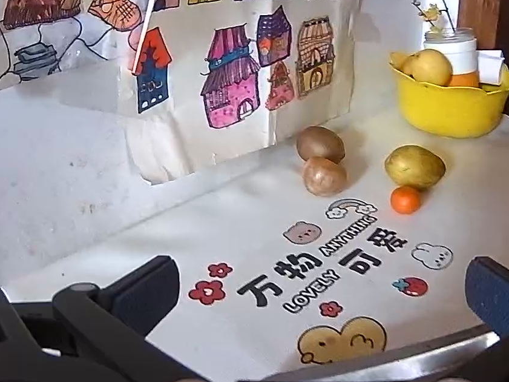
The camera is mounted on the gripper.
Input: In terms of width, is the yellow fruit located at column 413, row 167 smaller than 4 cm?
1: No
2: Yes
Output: 1
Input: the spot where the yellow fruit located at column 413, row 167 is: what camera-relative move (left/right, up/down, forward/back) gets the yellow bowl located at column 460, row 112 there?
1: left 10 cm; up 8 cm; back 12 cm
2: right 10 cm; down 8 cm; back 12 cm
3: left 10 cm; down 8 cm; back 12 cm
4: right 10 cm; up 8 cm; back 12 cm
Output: 3
